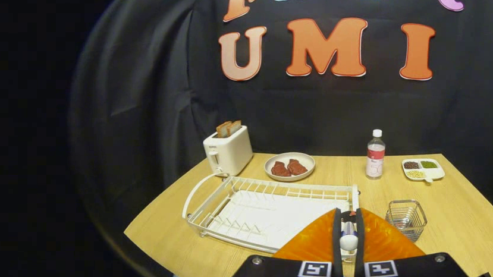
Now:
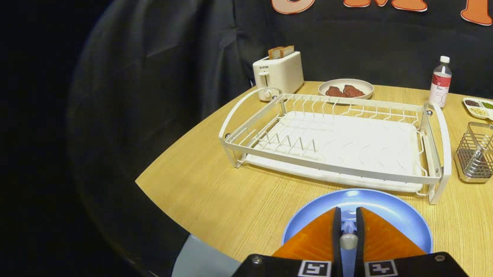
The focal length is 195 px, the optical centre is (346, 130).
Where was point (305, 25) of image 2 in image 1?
[252, 93]
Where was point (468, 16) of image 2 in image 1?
[406, 73]
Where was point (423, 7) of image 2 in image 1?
[362, 71]
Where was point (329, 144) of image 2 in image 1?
[272, 224]
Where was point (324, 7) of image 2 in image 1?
[268, 75]
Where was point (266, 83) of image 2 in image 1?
[216, 161]
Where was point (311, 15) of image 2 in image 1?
[257, 84]
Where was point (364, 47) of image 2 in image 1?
[307, 116]
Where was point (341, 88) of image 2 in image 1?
[286, 163]
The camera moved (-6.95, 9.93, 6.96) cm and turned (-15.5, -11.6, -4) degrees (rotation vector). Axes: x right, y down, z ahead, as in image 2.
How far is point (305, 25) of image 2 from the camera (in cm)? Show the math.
Match in image 1: (252, 93)
Lens distortion: too large to triangulate
Depth ≈ 74.5 cm
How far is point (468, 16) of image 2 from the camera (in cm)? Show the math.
Match in image 1: (406, 73)
Lens distortion: too large to triangulate
Depth ≈ 54.7 cm
